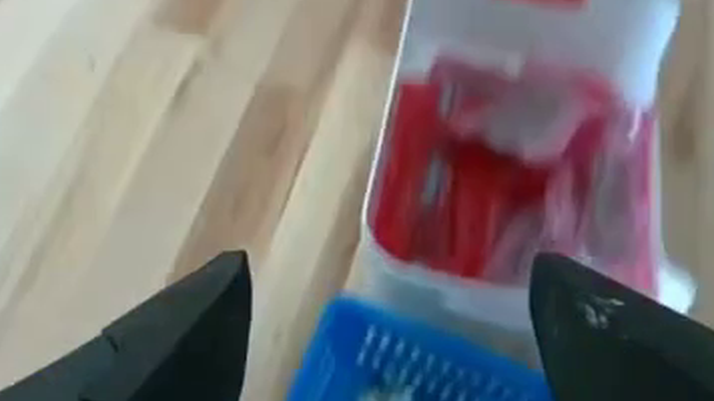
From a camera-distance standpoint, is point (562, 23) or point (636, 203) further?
point (562, 23)

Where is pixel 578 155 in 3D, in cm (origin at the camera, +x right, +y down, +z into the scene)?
(11.4, -2.4, 33.9)

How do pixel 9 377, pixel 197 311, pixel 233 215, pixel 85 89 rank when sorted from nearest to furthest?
pixel 197 311 → pixel 9 377 → pixel 233 215 → pixel 85 89

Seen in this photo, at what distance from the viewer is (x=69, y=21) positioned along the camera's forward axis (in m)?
0.399

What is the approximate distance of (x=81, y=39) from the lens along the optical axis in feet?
1.293

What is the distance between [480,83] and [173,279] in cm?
20.4

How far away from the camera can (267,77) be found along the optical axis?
39.3 cm

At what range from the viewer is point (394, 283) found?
272mm

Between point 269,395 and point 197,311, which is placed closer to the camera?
point 197,311

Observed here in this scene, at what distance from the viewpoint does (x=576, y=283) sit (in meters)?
0.093

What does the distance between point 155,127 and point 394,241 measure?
6.05 inches

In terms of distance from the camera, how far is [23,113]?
36.8 cm

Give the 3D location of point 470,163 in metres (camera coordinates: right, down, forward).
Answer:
(0.060, -0.020, 0.350)

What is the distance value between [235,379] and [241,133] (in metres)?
0.292

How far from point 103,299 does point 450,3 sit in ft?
0.810

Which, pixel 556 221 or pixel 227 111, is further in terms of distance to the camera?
pixel 227 111

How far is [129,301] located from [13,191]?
0.306ft

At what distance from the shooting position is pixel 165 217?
34.8 cm

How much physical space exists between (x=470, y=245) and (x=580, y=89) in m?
0.112

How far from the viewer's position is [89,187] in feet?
1.153

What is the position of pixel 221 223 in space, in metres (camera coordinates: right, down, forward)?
(-0.073, 0.012, 0.349)

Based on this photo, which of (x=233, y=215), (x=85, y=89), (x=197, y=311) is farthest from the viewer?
(x=85, y=89)

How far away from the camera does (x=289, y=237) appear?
349mm
